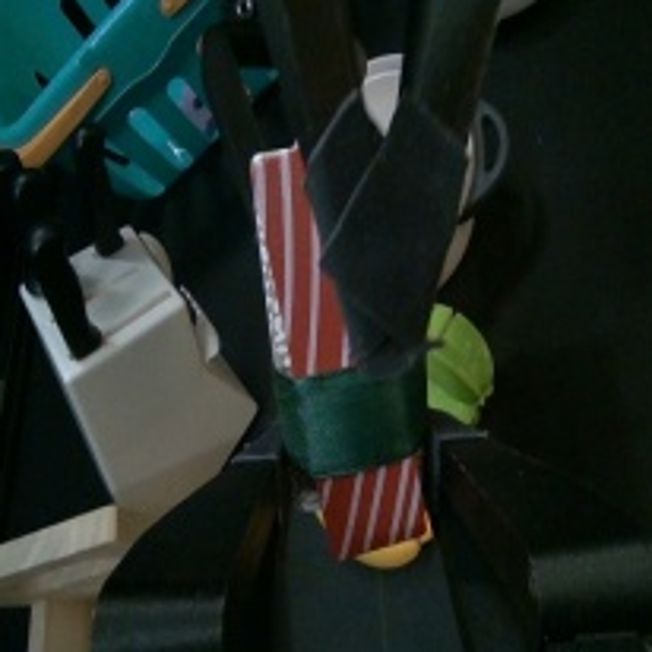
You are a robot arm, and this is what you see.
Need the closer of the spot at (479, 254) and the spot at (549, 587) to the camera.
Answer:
the spot at (549, 587)
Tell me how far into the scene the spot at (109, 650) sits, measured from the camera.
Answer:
0.069 m
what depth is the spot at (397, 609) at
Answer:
0.274 m
